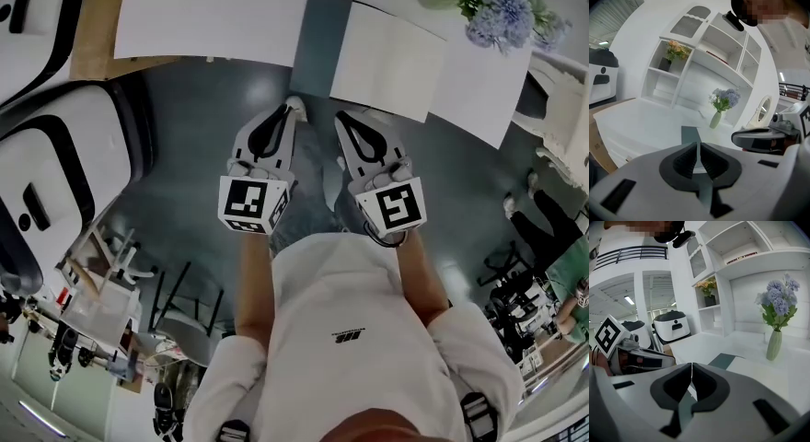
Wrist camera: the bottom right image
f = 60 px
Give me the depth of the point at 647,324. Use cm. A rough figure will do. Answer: Somewhere near 123cm.
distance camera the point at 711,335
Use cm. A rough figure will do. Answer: 62cm or so.
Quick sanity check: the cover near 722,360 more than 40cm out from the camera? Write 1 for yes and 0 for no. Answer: 0
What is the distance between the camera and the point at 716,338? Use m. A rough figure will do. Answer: The depth is 0.53m.
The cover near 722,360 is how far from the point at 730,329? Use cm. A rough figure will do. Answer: 37cm or so.
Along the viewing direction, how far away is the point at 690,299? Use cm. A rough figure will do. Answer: Looks like 109cm.
